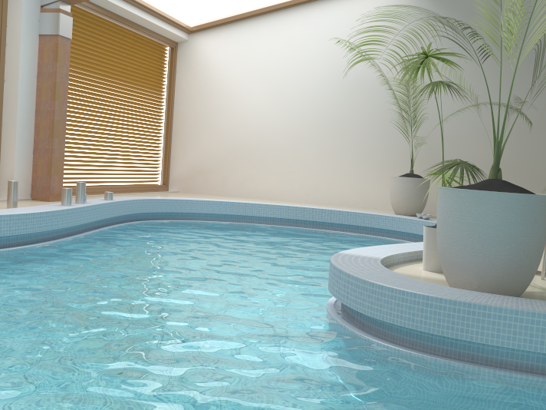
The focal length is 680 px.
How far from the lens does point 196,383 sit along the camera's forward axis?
294 cm

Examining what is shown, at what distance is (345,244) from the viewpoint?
8834 millimetres

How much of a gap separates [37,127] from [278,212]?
385cm

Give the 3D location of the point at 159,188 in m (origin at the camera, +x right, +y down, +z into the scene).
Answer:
(-2.26, -0.33, 13.38)

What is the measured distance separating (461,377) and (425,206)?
30.6 feet

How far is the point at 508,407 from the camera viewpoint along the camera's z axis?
2.99 meters

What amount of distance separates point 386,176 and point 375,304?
891cm

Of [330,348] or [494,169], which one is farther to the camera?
[494,169]

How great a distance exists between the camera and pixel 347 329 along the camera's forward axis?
4166 mm

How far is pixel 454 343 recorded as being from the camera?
3.70 metres

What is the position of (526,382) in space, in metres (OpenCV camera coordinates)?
(1.23, 0.86, 3.37)

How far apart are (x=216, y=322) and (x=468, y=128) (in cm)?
924

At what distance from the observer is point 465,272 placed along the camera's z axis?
4.08 m

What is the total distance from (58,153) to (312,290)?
5011 millimetres

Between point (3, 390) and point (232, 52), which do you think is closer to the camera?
point (3, 390)

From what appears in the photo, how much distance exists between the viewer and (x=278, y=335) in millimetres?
3880

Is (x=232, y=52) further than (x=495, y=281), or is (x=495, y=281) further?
(x=232, y=52)

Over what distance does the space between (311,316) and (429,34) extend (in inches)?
359

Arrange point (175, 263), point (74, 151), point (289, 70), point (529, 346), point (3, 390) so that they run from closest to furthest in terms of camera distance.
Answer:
point (3, 390), point (529, 346), point (175, 263), point (74, 151), point (289, 70)

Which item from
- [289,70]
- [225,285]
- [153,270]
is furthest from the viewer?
[289,70]

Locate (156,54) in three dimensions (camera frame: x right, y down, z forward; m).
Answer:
(-2.31, -2.97, 13.31)

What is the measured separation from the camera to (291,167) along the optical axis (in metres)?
13.1

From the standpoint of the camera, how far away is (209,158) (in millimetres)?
13557
